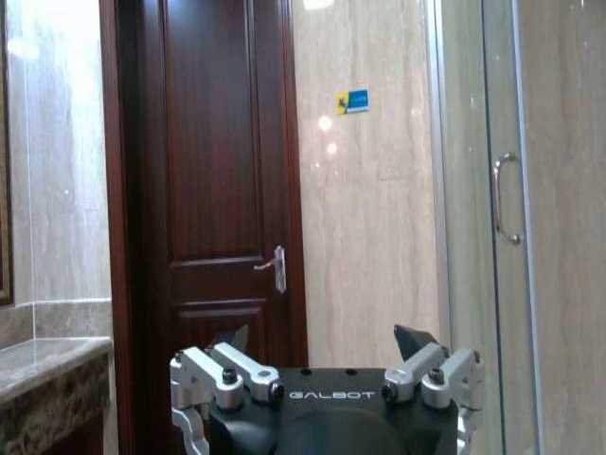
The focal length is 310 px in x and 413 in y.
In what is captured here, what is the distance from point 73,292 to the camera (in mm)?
1340

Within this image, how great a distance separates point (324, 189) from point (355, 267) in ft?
0.854

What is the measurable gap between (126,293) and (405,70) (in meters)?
1.324

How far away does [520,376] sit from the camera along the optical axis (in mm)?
700

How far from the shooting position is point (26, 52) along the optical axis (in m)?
1.390

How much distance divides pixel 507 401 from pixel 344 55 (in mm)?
1014

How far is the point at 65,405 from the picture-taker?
1104 mm

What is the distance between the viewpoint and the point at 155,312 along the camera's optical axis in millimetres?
1392

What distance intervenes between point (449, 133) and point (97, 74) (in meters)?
1.479

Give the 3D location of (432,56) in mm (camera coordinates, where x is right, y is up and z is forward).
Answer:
(474, 490, 1148)

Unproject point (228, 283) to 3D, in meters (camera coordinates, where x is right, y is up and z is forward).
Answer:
(-0.336, -0.171, 1.353)

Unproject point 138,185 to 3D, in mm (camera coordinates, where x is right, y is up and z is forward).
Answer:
(-756, 158, 1398)

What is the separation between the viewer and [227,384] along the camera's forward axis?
0.432 ft

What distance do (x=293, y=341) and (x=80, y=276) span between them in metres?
0.955

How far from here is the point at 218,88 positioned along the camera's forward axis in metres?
1.379

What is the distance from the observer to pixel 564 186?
1103 millimetres

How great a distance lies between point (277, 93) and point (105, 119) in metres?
0.742

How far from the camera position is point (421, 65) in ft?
3.868
